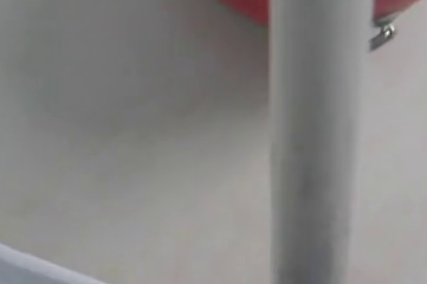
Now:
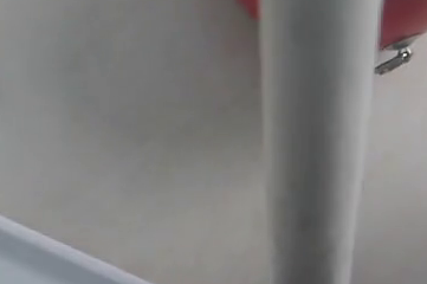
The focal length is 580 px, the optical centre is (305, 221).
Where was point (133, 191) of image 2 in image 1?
[105, 196]
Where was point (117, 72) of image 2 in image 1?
[79, 67]
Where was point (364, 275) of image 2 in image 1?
[360, 270]
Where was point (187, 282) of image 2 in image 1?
out of view
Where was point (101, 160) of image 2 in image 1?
[68, 164]
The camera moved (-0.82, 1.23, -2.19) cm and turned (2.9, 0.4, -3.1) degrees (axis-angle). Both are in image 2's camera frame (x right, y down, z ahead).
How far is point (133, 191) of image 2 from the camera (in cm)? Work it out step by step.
Match in image 1: (105, 196)
Lens distortion: small
With the camera's turn undone = (105, 196) rotated by (-2.9, -0.4, 3.1) degrees = (102, 214)
Parallax in x = 102 - 133 = -31 px
Pixels from centre = 102 - 305 = -203 px
Depth = (focal length * move right - pixels from centre * move ahead) / parallax = (580 * (-0.82) - (-203) * (-2.19)) / (-31) = (-475.6 - 444.57) / (-31) = -920.17 / (-31) = 29.7 cm
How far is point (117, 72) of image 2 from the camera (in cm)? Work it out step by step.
Match in image 1: (79, 67)
Lens distortion: small
With the camera's turn undone = (79, 67) rotated by (-2.9, -0.4, 3.1) degrees = (85, 86)
Parallax in x = 85 - 117 = -32 px
Pixels from centre = 85 - 305 = -220 px
Depth = (focal length * move right - pixels from centre * move ahead) / parallax = (580 * (-0.82) - (-220) * (-2.19)) / (-32) = (-475.6 - 481.8) / (-32) = -957.4 / (-32) = 29.9 cm
